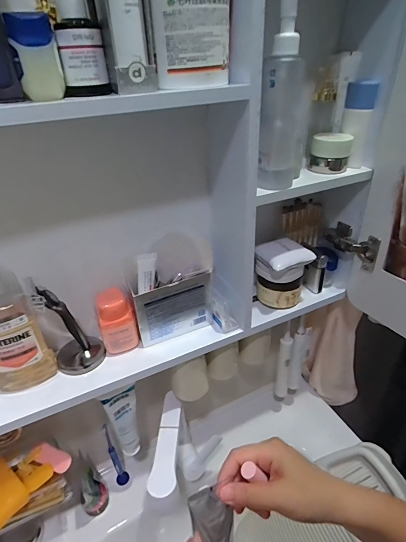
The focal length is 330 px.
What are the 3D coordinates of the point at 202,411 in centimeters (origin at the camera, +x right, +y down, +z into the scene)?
(-0.1, 32.5, 76.8)

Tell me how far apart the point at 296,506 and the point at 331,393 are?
1.729 feet

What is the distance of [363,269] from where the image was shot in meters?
0.548

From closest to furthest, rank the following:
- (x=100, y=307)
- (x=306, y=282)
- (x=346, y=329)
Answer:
(x=100, y=307) < (x=306, y=282) < (x=346, y=329)

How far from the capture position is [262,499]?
0.320 metres

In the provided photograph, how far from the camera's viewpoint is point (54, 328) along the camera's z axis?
0.490 m

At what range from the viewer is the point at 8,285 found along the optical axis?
40.4cm

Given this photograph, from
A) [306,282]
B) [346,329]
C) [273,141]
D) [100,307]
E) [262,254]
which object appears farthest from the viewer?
[346,329]

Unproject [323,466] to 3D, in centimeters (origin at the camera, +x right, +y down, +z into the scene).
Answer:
(22.7, 36.9, 62.8)

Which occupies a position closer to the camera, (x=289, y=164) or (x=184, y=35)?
(x=184, y=35)

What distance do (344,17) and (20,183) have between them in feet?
1.668

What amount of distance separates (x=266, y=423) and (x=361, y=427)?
515 millimetres

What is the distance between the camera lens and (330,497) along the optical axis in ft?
1.062

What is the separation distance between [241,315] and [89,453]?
0.452 meters

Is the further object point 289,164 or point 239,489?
point 289,164

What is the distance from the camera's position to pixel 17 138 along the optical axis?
44.1 centimetres

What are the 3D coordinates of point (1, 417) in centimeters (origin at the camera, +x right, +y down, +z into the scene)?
(-25.6, 18.6, 42.2)

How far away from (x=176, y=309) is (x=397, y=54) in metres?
0.436

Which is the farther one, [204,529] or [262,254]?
[262,254]

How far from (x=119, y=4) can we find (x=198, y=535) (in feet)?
1.612

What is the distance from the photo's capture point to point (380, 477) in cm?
58.6

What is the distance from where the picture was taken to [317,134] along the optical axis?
0.487m

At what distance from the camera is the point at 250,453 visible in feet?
1.127
